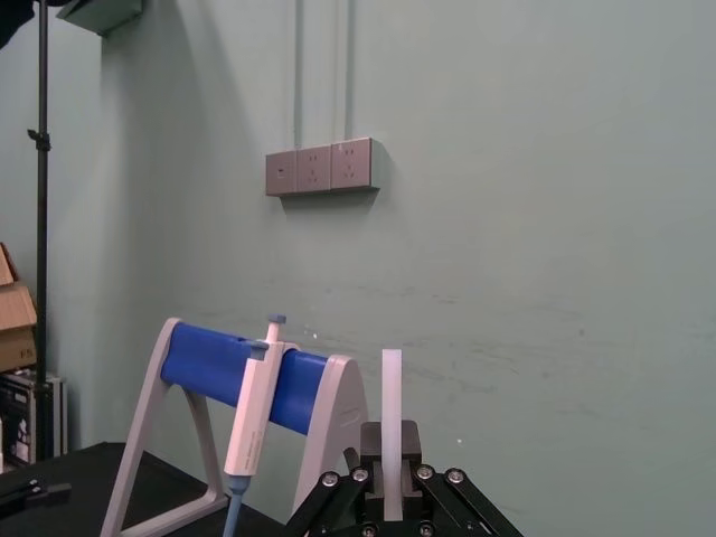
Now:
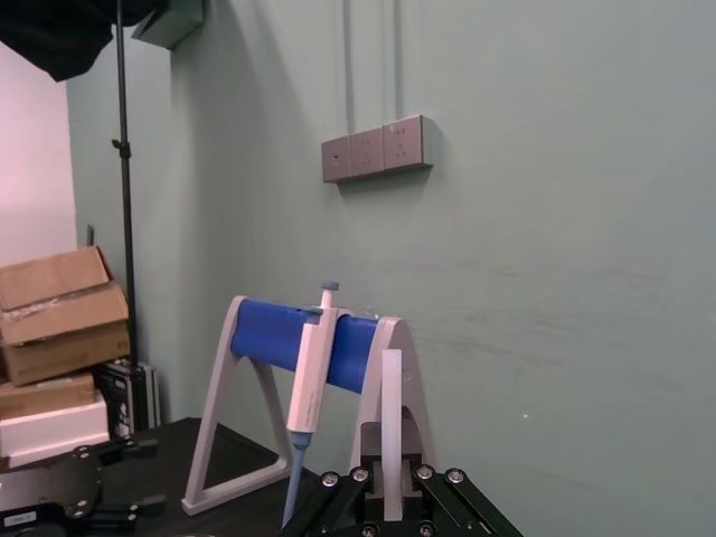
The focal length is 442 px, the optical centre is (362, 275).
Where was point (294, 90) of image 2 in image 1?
[239, 96]
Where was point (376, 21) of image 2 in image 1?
[329, 38]
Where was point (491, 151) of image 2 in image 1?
[438, 180]
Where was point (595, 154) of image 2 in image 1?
[535, 194]
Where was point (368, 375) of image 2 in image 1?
[315, 415]
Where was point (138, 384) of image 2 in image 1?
[44, 401]
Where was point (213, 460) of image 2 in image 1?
[134, 495]
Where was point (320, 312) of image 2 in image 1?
[266, 347]
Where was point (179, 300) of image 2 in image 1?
[98, 306]
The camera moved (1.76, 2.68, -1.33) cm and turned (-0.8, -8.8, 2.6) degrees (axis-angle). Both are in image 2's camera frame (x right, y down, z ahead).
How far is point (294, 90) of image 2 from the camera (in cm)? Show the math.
Same point in image 1: (239, 96)
Lens distortion: small
Corrected for the turn = (239, 96) rotated by (0.8, 8.8, -2.6) degrees = (301, 99)
Shift in y = 99 − 90 = 9 px, too small to triangulate
Estimated depth ≈ 105.4 cm
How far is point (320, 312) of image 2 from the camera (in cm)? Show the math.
Same point in image 1: (266, 347)
Lens distortion: small
Corrected for the turn = (266, 347) rotated by (0.8, 8.8, -2.6) degrees = (339, 342)
Shift in y = 342 − 312 = 30 px
Pixels from centre = 342 − 275 = 67 px
Depth = (focal length × move down − pixels from centre × move ahead) ÷ shift = (442 × 2.68 − 67 × (-1.33)) ÷ 30 = (1184.56 − (-89.11)) ÷ 30 = 1273.67 ÷ 30 = 42.5 cm
